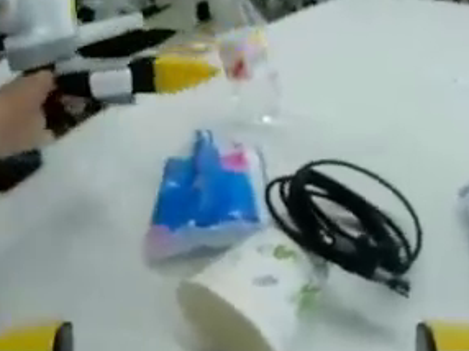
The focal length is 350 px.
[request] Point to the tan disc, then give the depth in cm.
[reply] can't see any tan disc
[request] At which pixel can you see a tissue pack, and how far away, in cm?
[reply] column 204, row 191, 29 cm
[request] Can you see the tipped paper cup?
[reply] yes
